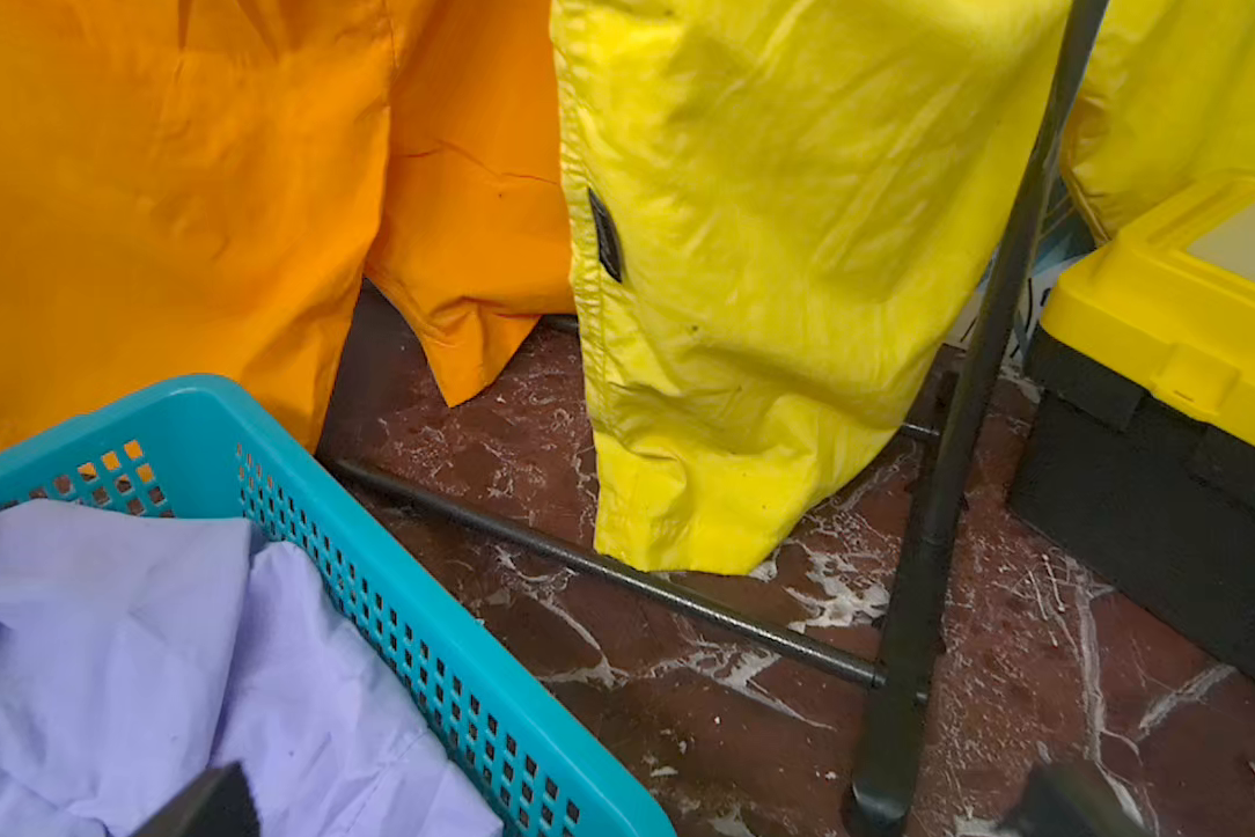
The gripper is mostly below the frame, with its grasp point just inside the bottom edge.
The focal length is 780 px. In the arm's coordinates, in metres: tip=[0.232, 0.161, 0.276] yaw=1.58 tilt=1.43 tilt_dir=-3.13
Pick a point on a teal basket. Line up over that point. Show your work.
Teal basket: at (213, 440)
Going straight down, the gripper lands: below the picture
Gap right in the picture ~ -0.217 m
Gap up in the picture ~ 0.259 m
Picture right, in the arm's axes = (cos(yaw), sin(yaw)) = (cos(1.58), sin(1.58)) = (-0.009, 1.000)
Picture up, in the arm's axes = (-sin(yaw), cos(yaw)) = (-1.000, -0.009)
Move = gap right * picture right + gap up * picture up = -0.217 * (-0.009, 1.000) + 0.259 * (-1.000, -0.009) = (-0.257, -0.219) m
Goal = tip + move = (0.232, 0.161) + (-0.257, -0.219) = (-0.025, -0.058) m
Distance to move = sqrt((-0.257)**2 + (-0.219)**2) = 0.338 m
Already lined up (within 0.02 m)? 0.338 >= 0.02, so no
